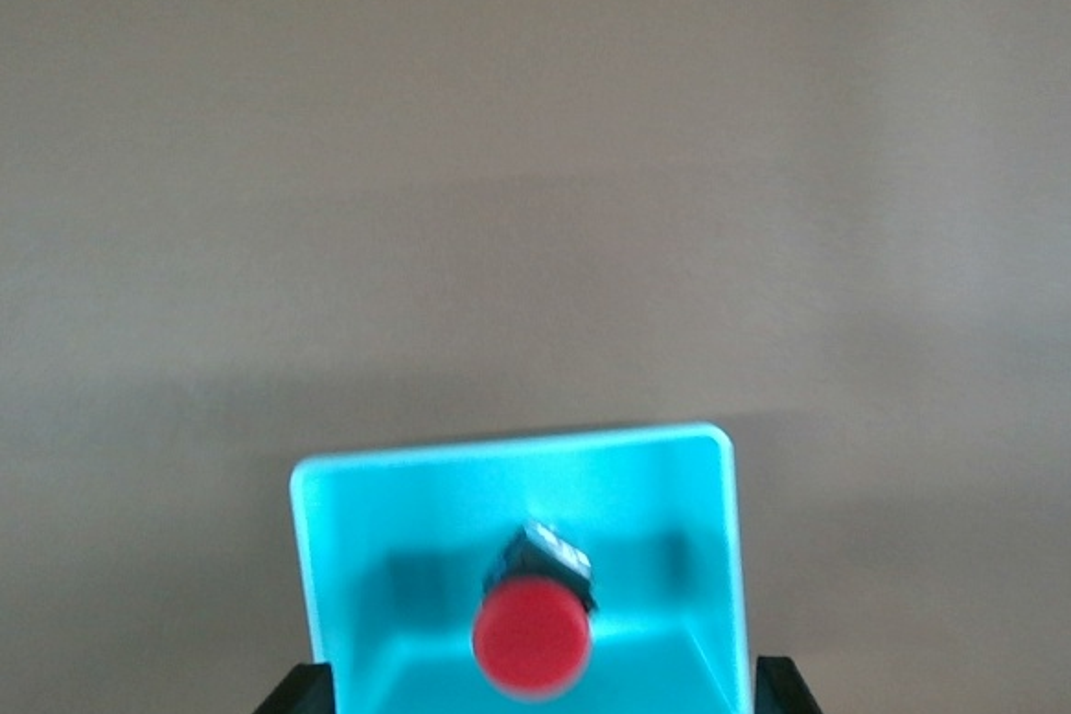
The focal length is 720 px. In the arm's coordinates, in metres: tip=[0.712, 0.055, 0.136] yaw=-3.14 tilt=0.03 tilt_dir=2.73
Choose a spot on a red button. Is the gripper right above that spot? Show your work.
Red button: at (532, 632)
Where the gripper would land: (562, 515)
Error right in the picture ≈ -0.009 m
Error up in the picture ≈ -0.019 m
Picture right, in the arm's axes = (cos(yaw), sin(yaw)) = (cos(-3.14), sin(-3.14)) = (-1.000, -0.002)
Picture up, in the arm's axes = (-sin(yaw), cos(yaw)) = (0.002, -1.000)
Move = error right × picture right + error up × picture up = -0.009 × (-1.000, -0.002) + (-0.019) × (0.002, -1.000) = (0.009, 0.019) m
Goal = tip + move = (0.712, 0.055) + (0.009, 0.019) = (0.721, 0.074) m
Length of the move = √(0.009² + 0.019²) = 0.021 m
Lined up (within 0.02 m)? 0.021 ≥ 0.02, so no
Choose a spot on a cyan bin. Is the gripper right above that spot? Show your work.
Cyan bin: at (332, 564)
Where the gripper would land: (562, 515)
Error right in the picture ≈ -0.082 m
Error up in the picture ≈ -0.002 m
Picture right, in the arm's axes = (cos(yaw), sin(yaw)) = (cos(-3.14), sin(-3.14)) = (-1.000, -0.002)
Picture up, in the arm's axes = (-sin(yaw), cos(yaw)) = (0.002, -1.000)
Move = error right × picture right + error up × picture up = -0.082 × (-1.000, -0.002) + (-0.002) × (0.002, -1.000) = (0.082, 0.002) m
Goal = tip + move = (0.712, 0.055) + (0.082, 0.002) = (0.794, 0.057) m
Length of the move = √(0.082² + 0.002²) = 0.082 m
Lined up (within 0.02 m)? 0.082 ≥ 0.02, so no
